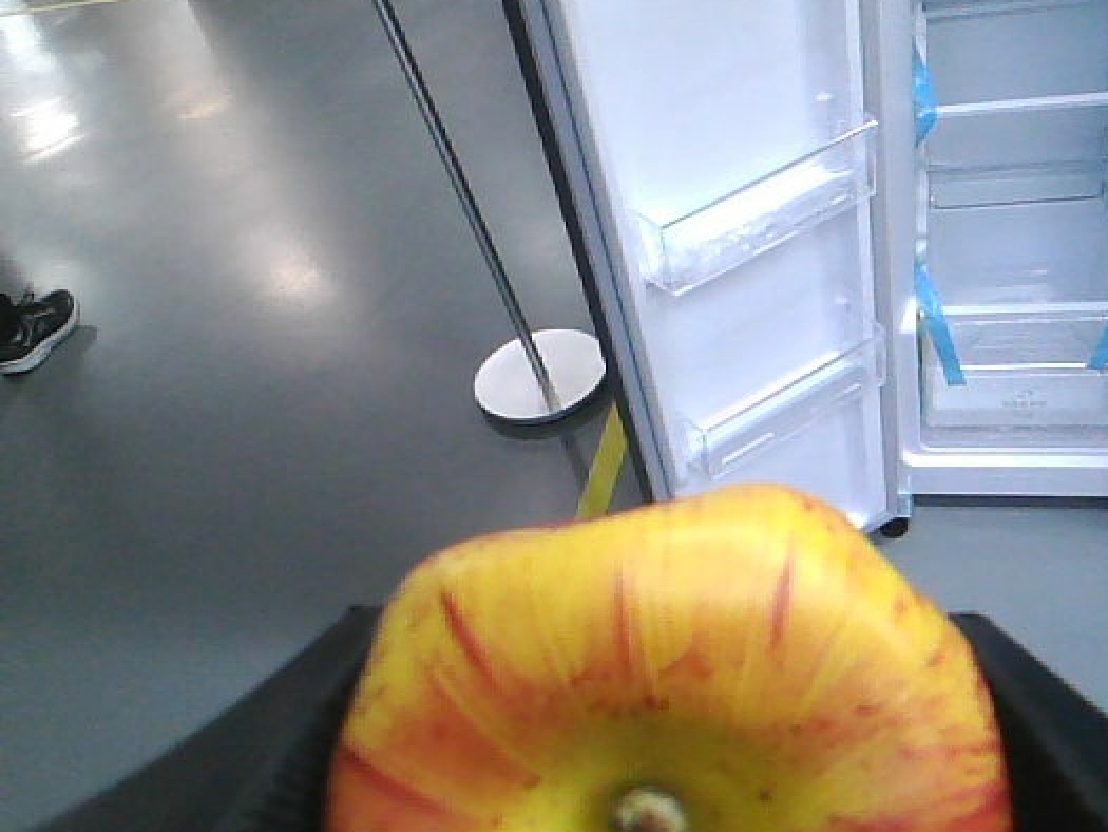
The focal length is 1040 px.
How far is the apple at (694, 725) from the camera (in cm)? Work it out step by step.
True size ≈ 5.8 cm
Edge pixels: (345, 725), (995, 725)
Size in the image = 995 − 345 = 650 px
Distance from the camera = focal length × true size ÷ size in the image = 1040 × 5.8 ÷ 650 = 9.3 cm
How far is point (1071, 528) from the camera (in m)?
1.587
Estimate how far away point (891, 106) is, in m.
1.186
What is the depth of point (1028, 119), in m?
1.667
